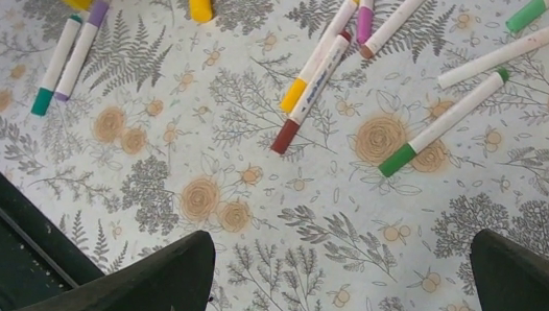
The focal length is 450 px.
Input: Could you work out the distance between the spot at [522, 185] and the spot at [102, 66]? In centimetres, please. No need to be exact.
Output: About 45 cm.
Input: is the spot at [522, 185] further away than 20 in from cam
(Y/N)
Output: N.
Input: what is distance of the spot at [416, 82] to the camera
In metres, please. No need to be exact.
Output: About 0.36 m.
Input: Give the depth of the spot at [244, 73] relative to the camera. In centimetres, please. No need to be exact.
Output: About 45 cm.
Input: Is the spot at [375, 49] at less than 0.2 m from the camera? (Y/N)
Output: N.
